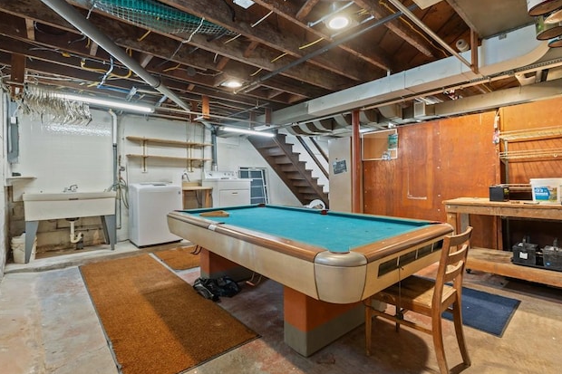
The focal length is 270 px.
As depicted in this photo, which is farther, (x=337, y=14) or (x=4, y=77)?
(x=4, y=77)

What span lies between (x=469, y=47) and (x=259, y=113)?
3.65 metres

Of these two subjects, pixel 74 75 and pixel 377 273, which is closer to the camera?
pixel 377 273

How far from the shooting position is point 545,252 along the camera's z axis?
269 cm

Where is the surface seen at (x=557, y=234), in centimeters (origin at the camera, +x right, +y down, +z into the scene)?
(316, 55, 310)

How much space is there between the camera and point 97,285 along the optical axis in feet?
10.3

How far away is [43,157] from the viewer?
4.65 metres

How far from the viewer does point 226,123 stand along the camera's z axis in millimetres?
6066

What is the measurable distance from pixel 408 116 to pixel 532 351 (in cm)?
353

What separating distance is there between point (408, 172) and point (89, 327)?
4292 mm

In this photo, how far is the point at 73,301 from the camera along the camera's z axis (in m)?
2.76

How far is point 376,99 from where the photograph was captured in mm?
3461

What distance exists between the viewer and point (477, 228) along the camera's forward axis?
363 centimetres

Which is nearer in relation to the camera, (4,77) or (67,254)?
(4,77)

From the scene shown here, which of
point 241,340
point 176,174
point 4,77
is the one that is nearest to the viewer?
point 241,340

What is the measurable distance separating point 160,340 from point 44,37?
2.95 metres

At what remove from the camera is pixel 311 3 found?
6.81 ft

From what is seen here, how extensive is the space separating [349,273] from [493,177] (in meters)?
3.22

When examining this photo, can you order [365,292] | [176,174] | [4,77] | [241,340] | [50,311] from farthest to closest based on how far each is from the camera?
1. [176,174]
2. [4,77]
3. [50,311]
4. [241,340]
5. [365,292]

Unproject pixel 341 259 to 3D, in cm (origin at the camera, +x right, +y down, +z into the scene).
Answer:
(28, 33, 125)

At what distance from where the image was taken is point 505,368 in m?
1.69

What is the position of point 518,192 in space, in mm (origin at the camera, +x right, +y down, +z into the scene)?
(2952, 67, 3363)

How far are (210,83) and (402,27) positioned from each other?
245 centimetres
